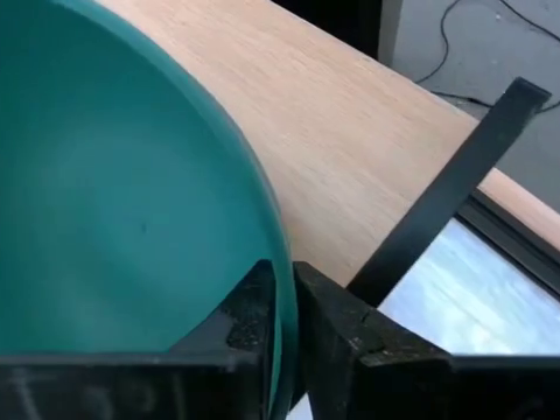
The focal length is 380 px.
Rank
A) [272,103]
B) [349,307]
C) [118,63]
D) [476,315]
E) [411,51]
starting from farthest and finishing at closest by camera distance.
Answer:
[411,51] > [476,315] > [272,103] > [118,63] > [349,307]

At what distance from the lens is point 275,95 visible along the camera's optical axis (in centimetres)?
16.9

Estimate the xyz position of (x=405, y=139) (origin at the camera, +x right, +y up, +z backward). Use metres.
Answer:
(0.050, 0.028, -0.156)

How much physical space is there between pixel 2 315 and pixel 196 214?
9.9 cm

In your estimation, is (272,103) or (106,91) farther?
(272,103)

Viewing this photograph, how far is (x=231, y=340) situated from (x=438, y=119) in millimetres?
131

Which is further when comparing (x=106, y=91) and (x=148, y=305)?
(x=148, y=305)

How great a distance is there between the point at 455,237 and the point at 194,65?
9.26 inches

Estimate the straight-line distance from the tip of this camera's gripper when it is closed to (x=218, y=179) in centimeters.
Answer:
3.9

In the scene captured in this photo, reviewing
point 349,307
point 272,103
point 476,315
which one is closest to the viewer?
point 349,307

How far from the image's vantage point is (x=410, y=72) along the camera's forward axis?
1169 millimetres

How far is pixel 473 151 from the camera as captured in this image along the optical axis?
5.27 inches

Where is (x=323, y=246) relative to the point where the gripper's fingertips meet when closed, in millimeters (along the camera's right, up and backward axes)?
(16, 4, -44)

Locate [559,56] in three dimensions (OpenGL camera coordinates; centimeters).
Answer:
(76.6, 42.4, -110.4)

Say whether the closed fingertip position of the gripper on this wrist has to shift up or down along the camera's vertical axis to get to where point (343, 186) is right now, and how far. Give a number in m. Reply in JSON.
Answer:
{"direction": "up", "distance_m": 0.029}

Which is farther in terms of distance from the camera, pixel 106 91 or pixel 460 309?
pixel 460 309

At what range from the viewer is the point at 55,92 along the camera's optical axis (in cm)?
12.8

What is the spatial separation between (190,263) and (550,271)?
10.16 inches

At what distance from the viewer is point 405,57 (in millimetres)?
1182

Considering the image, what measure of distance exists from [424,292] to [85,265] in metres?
0.248

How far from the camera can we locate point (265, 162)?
16.4cm

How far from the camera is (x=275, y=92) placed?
169 mm

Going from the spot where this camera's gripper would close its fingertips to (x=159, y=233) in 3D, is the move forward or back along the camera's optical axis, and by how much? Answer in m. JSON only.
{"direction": "forward", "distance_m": 0.037}

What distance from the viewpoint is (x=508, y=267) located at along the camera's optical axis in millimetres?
292

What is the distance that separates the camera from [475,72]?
1.134m

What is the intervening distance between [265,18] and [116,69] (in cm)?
8.8

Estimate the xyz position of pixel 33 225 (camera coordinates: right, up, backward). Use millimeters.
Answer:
(-106, -7, -153)
